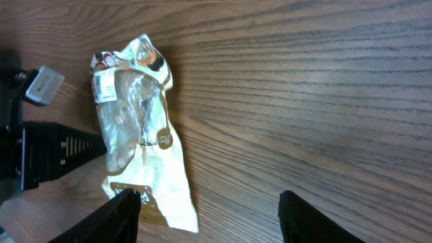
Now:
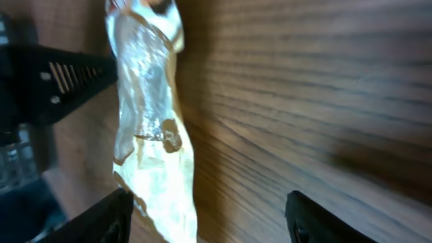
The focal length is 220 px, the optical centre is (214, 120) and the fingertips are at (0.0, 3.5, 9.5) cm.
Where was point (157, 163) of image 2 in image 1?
[156, 158]
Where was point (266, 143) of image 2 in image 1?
[236, 132]
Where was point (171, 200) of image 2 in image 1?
[170, 183]
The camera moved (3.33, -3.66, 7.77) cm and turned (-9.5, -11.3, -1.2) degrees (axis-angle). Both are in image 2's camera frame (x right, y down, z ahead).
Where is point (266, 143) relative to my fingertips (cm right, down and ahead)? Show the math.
In image 1: (236, 132)
Lens distortion: small
Corrected for the turn = (236, 132) rotated by (9.5, 11.3, 1.2) degrees = (282, 96)
Shift in y = 96 − 143 = -47 px
Pixels from centre = 96 − 120 = -24 px
Depth = (focal length × move down − pixels from centre × move ahead) ÷ shift = (220 × (-3.66) − (-24) × 7.77) ÷ (-47) = (-805.2 − (-186.48)) ÷ (-47) = -618.72 ÷ (-47) = 13.2 cm
Right of the camera = (x − centre x) × depth ÷ focal length = (266 − 214) × 13.2 ÷ 220 = 3.1 cm
Down from the camera = (y − centre y) × depth ÷ focal length = (143 − 120) × 13.2 ÷ 220 = 1.4 cm
Offset = (right, down, depth) − fingertips = (3.1, 1.4, 13.2) − (0.0, 3.5, 9.5) = (3.1, -2.1, 3.7) cm
Is that point where the fingertips would close? no
